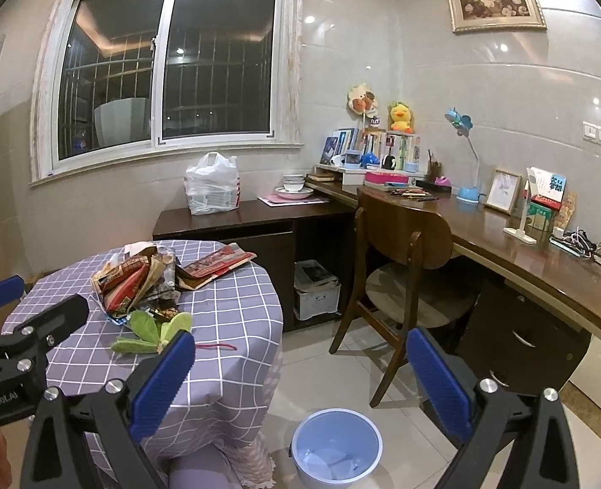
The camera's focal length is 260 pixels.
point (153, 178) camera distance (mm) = 1163
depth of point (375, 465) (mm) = 458
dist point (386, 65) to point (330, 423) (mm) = 2038
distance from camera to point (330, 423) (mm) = 653
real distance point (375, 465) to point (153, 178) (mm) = 1487
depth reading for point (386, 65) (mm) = 1440
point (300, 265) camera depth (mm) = 1559
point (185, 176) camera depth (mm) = 1096
